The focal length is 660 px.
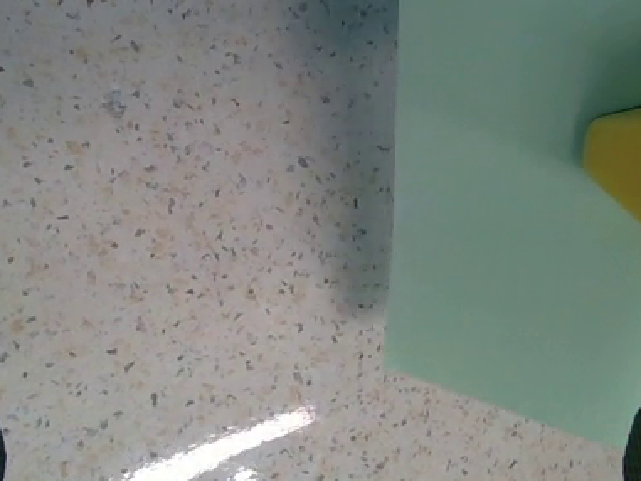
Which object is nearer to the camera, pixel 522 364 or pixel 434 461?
pixel 522 364

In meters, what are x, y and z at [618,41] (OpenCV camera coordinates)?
(0.075, -0.051, 0.164)

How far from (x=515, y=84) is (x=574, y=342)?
79mm

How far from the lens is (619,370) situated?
0.198 meters

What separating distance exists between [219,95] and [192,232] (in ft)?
0.157

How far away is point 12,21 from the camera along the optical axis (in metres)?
0.181

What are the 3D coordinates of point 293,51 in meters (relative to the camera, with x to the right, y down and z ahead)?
(-0.010, -0.070, 0.238)

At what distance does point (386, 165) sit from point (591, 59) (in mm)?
109

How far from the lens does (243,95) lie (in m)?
0.226

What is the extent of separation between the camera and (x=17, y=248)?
185 mm

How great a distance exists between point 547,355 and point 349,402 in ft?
0.278

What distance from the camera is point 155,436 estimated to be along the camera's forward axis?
21.3 centimetres

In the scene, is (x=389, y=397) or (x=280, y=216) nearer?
(x=280, y=216)

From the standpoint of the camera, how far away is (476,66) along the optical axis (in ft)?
0.595

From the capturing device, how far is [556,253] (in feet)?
0.630

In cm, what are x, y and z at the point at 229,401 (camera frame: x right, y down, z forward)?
(-3.1, 5.5, 22.9)

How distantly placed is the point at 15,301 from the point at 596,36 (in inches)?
6.84

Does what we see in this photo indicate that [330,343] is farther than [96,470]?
Yes

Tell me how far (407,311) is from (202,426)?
79mm

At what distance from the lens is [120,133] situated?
201 millimetres

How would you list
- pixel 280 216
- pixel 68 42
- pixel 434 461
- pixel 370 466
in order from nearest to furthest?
pixel 68 42
pixel 280 216
pixel 370 466
pixel 434 461

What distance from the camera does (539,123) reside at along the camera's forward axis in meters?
0.180

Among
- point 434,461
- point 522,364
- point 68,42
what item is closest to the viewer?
point 68,42
